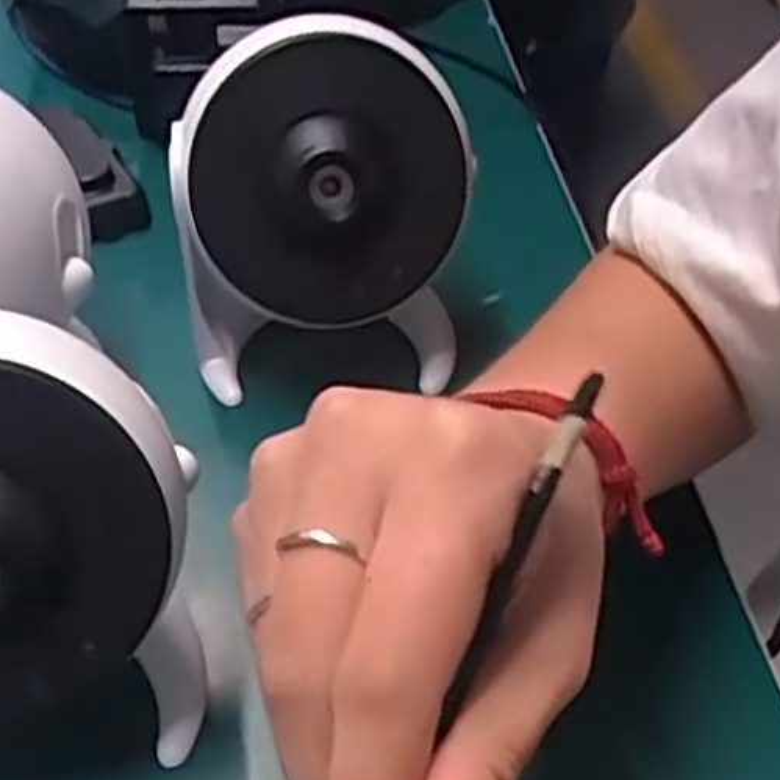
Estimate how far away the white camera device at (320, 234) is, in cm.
43.3
